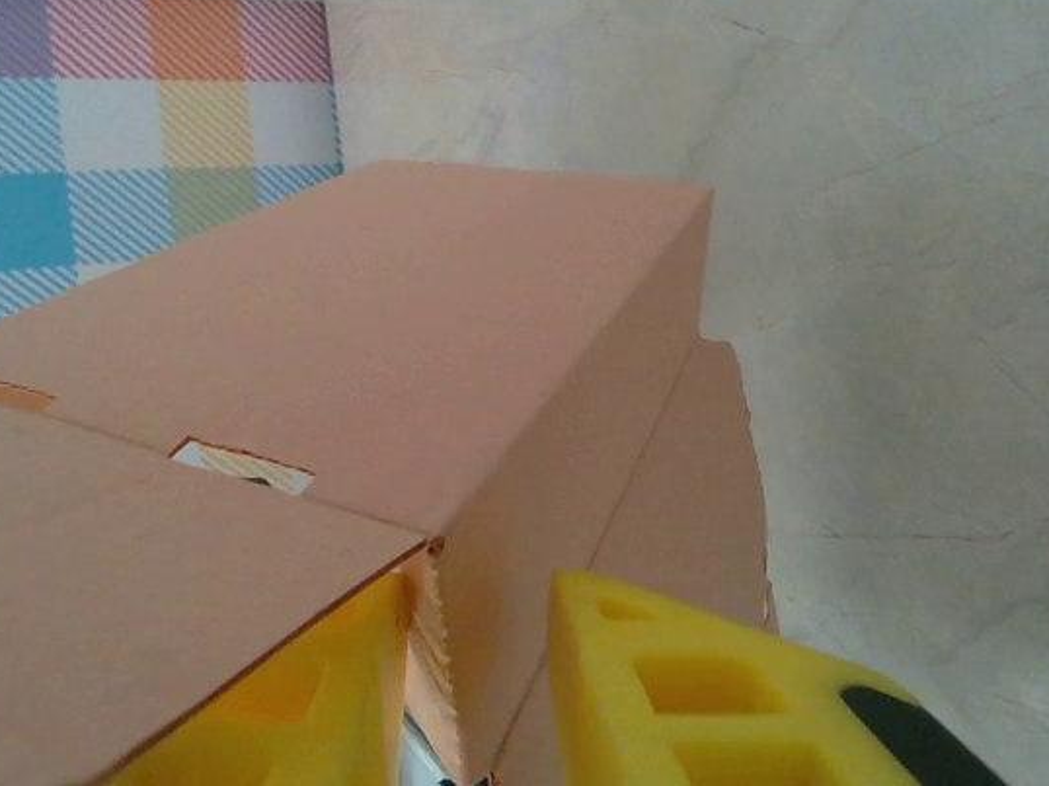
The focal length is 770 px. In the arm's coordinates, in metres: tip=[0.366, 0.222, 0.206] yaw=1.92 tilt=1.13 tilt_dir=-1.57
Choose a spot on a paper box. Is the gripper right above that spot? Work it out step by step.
Paper box: pixel (457, 355)
Going straight down, the gripper lands at: (475, 609)
Error right in the image: about -0.025 m
Error up in the image: about 0.026 m
Image right, in the arm's axes = (cos(yaw), sin(yaw)) = (cos(1.92), sin(1.92)) = (-0.342, 0.940)
Image up, in the arm's axes = (-sin(yaw), cos(yaw)) = (-0.940, -0.342)
Move = error right * image right + error up * image up = -0.025 * (-0.342, 0.940) + 0.026 * (-0.940, -0.342) = (-0.016, -0.032) m
New position = tip + move = (0.366, 0.222) + (-0.016, -0.032) = (0.350, 0.190) m
Distance to move = sqrt((-0.016)^2 + (-0.032)^2) = 0.036 m
Lined up (within 0.02 m)? 0.036 >= 0.02, so no
